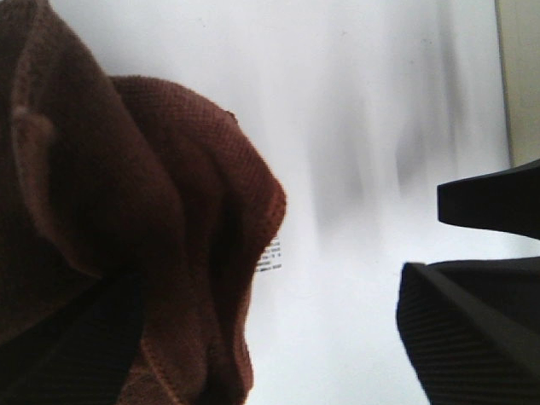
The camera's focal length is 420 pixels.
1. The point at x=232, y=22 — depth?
around 0.189 metres
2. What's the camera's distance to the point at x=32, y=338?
around 0.082 metres
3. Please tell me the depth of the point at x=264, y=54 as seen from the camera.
around 0.200 metres
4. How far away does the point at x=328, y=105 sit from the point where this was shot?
around 0.226 metres
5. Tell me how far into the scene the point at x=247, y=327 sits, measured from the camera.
around 0.198 metres
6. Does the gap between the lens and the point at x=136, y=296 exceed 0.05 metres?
yes
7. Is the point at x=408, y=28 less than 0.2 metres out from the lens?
no
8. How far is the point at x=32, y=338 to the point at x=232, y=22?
around 0.154 metres
